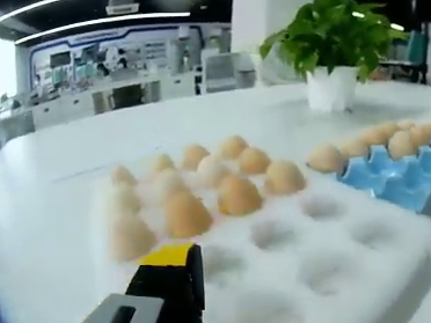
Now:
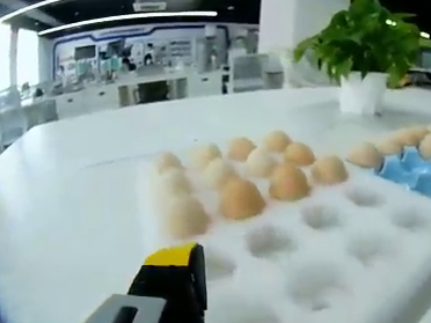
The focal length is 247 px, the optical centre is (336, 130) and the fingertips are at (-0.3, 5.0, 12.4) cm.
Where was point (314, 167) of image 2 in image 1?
[267, 176]
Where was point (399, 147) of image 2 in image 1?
[365, 147]
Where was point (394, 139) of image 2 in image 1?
[360, 138]
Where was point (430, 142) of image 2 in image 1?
[400, 140]
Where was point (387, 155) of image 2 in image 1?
[352, 157]
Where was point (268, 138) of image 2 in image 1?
[224, 143]
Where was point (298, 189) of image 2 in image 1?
[248, 202]
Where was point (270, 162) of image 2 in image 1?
[221, 171]
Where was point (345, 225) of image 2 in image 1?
[298, 242]
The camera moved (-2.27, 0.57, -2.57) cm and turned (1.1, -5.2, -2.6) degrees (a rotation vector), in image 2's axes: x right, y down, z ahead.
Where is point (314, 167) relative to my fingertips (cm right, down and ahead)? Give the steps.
In image 1: (267, 176)
Lens distortion: small
Without the rotation = (267, 176) rotated by (-1.1, 5.2, 2.6) degrees = (288, 177)
Parallax in x = 288 - 314 = -26 px
Pixels from centre = 288 - 336 = -48 px
Depth = (focal length * move right - pixels from centre * move ahead) / parallax = (247 * (-2.27) - (-48) * (-2.57)) / (-26) = (-560.69 - 123.36) / (-26) = -684.05 / (-26) = 26.3 cm
Right of the camera = (x - centre x) * depth / focal length = (314 - 336) * 26.3 / 247 = -2.3 cm
Down from the camera = (y - centre y) * depth / focal length = (167 - 130) * 26.3 / 247 = 3.9 cm
From the fingertips = (right, down, depth) - fingertips = (-2.3, 3.9, 26.3) - (-0.3, 5.0, 12.4) = (-2.0, -1.1, 13.9) cm
Between the fingers? no
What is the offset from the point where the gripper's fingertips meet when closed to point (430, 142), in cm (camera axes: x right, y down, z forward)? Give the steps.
In image 1: (400, 140)
Lens distortion: small
Without the rotation = (400, 140) rotated by (-1.1, 5.2, 2.6) degrees = (424, 149)
Parallax in y = 149 - 142 = 7 px, too small to triangulate
Depth by eye ≈ 33.5 cm
Right of the camera ≈ 13.5 cm
Down from the camera ≈ 1.7 cm
From the fingertips = (right, down, depth) - fingertips = (13.5, 1.7, 33.5) - (-0.3, 5.0, 12.4) = (13.8, -3.3, 21.1) cm
Between the fingers? no
